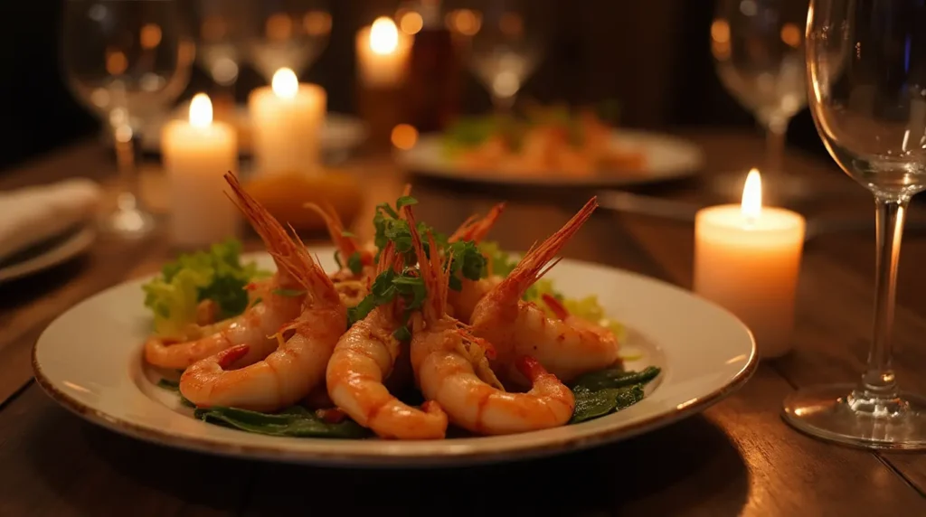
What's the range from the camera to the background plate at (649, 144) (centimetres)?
Estimated at 130 centimetres.
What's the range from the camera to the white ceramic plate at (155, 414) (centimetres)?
Estimated at 59 centimetres.
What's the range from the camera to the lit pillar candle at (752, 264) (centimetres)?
Estimated at 75 centimetres.
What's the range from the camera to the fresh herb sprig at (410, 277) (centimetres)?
Estimated at 62 centimetres.
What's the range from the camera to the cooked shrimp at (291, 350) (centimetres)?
Estimated at 62 centimetres.
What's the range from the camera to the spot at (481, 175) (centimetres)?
Estimated at 112 centimetres.
